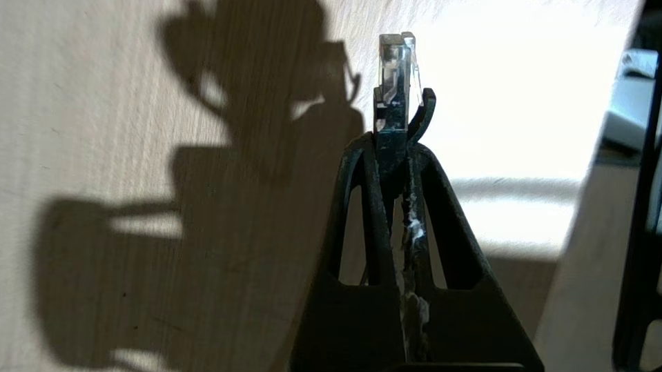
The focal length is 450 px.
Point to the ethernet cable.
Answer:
[396, 72]

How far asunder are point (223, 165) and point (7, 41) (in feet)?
0.399

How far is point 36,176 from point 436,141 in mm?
201

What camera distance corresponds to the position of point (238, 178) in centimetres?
22.1

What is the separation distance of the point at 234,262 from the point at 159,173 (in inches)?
2.26

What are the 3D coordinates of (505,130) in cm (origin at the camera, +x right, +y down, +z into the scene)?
(8.0, -2.5, 20.1)

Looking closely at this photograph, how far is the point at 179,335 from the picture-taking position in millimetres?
243

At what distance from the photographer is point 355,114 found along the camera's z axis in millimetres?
206

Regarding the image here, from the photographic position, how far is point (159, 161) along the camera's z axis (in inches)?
8.83

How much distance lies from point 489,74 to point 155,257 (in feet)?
0.611

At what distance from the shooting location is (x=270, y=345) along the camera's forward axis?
0.775 ft

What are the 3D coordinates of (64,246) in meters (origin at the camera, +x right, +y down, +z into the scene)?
(-0.139, 0.031, 0.241)

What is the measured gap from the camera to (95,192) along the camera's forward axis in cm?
23.2

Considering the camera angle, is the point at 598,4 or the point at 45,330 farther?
the point at 45,330

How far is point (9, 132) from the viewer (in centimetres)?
23.2

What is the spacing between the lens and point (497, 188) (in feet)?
0.681
